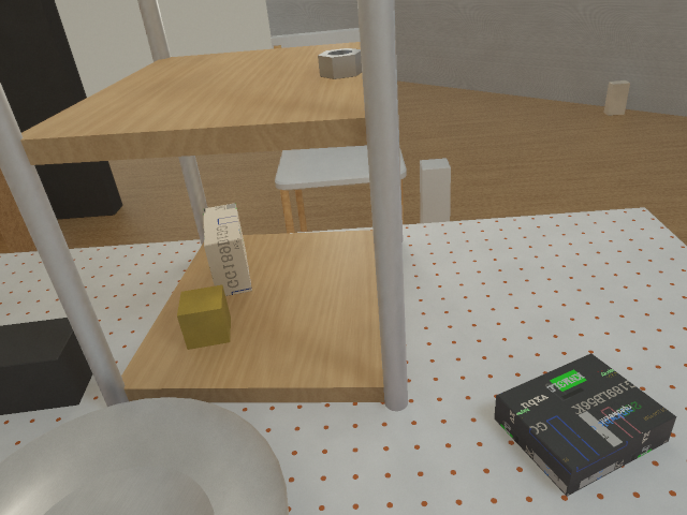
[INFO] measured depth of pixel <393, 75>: 308 millimeters
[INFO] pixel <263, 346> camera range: 505 millimeters
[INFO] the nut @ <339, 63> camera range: 419 millimeters
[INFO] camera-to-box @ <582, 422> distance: 384 millimeters
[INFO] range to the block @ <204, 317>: 495 millimeters
